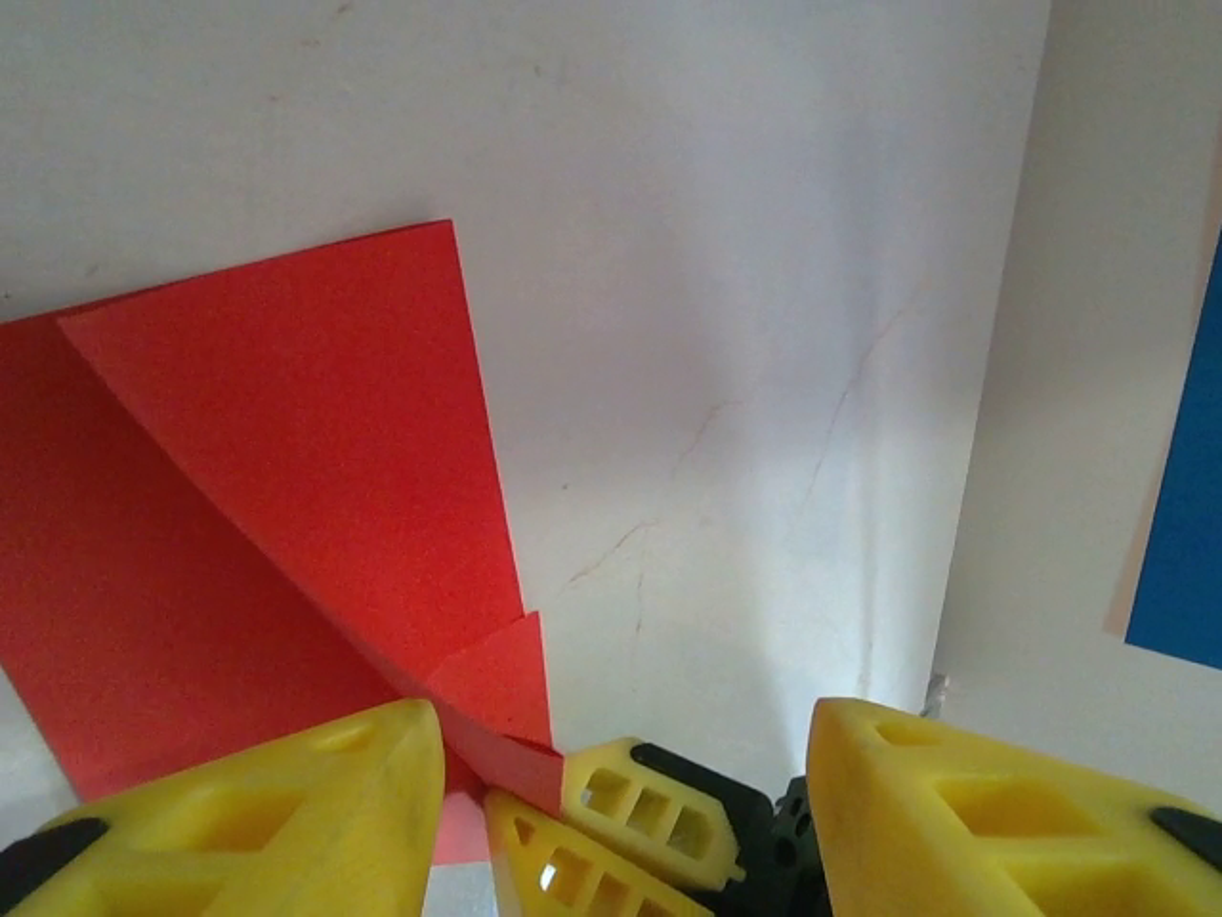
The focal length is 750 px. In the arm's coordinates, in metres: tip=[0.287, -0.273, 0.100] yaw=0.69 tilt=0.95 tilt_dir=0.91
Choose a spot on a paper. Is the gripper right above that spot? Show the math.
Paper: pixel (256, 533)
Spot straight below the gripper: (270, 578)
Offset right in the image ≈ -0.002 m
Offset up in the image ≈ 0.009 m
Image right, in the arm's axes = (cos(yaw), sin(yaw)) = (cos(0.69), sin(0.69)) = (0.771, 0.637)
Image up, in the arm's axes = (-sin(yaw), cos(yaw)) = (-0.637, 0.771)
Move = offset right × image right + offset up × image up = -0.002 × (0.771, 0.637) + 0.009 × (-0.637, 0.771) = (-0.007, 0.006) m
New position = tip + move = (0.287, -0.273) + (-0.007, 0.006) = (0.280, -0.267) m
Length of the move = √((-0.007)² + 0.006²) = 0.009 m
Lined up (within 0.02 m)? 0.009 < 0.02, so yes
